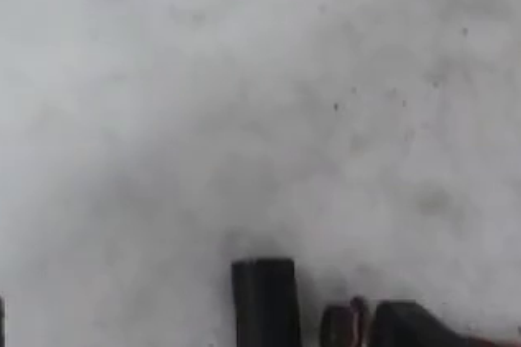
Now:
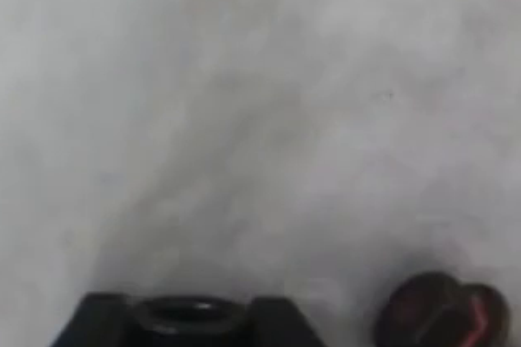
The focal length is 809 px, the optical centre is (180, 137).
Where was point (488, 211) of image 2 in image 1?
[358, 248]
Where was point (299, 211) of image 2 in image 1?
[258, 241]
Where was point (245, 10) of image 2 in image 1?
[234, 138]
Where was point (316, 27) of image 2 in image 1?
[269, 148]
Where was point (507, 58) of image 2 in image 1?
[364, 170]
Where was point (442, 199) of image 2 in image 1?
[333, 240]
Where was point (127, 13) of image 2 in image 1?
[175, 135]
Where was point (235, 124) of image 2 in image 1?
[226, 193]
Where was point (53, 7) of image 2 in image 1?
[140, 130]
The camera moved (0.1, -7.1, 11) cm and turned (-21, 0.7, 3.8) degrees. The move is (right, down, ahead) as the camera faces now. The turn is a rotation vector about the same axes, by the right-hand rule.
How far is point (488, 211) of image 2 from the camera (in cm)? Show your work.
Match in image 1: (358, 248)
Lens distortion: small
Without the rotation = (358, 248) rotated by (21, -0.7, -3.8) degrees = (348, -64)
Disparity in y = -64 - 211 = -275 px
Pixels from centre = -64 - 137 = -201 px
Depth = (focal length * move down - pixels from centre * move ahead) / disparity = (809 * (-7.1) - (-201) * 11) / (-275) = (-5743.9 - (-2211)) / (-275) = -3532.9 / (-275) = 12.8 cm
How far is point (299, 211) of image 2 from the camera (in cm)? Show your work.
Match in image 1: (258, 241)
Lens distortion: small
Without the rotation = (258, 241) rotated by (21, -0.7, -3.8) degrees = (246, -65)
Disparity in y = -65 - 211 = -276 px
Pixels from centre = -65 - 137 = -202 px
Depth = (focal length * move down - pixels from centre * move ahead) / disparity = (809 * (-7.1) - (-202) * 11) / (-276) = (-5743.9 - (-2222)) / (-276) = -3521.9 / (-276) = 12.8 cm
